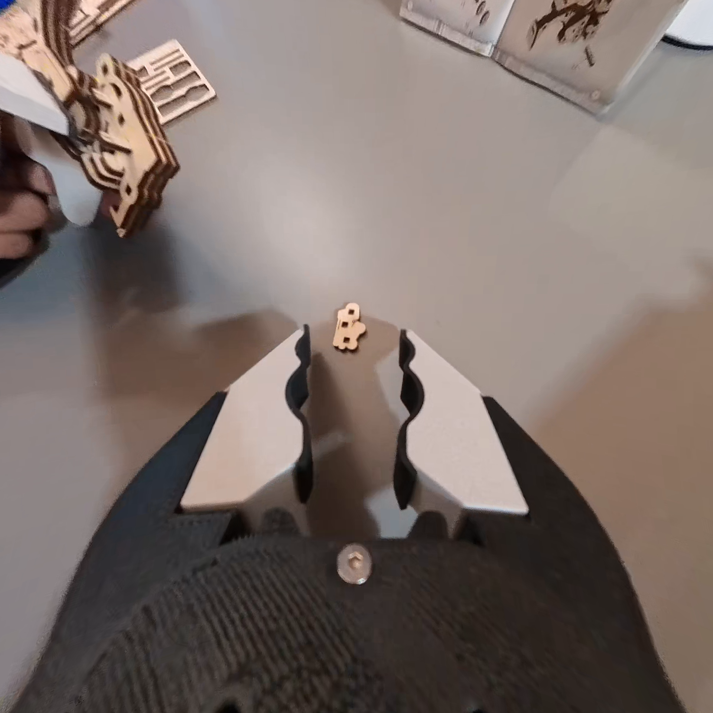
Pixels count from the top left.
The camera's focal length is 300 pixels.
(1) What's the distance to the surface at (580, 82) from the camera position?
(a) 18.2 cm (b) 26.2 cm
Solution: a
(2) Could you estimate how far the surface at (148, 406) is from the camera?
(a) 23.7 cm (b) 16.4 cm (c) 49.5 cm (d) 34.3 cm
Solution: b
(3) Which is nearer to us in this shot, the surface at (281, 197) or the surface at (592, 403)?
(a) the surface at (281, 197) (b) the surface at (592, 403)
Solution: b
(4) Find the distance between the surface at (580, 82) and the surface at (298, 220).
(a) 39.6 cm (b) 19.1 cm
Solution: b
(5) The surface at (24, 552) from the surface at (148, 406), distance?
(a) 6.2 cm (b) 4.4 cm (c) 12.3 cm (d) 8.7 cm
Solution: d
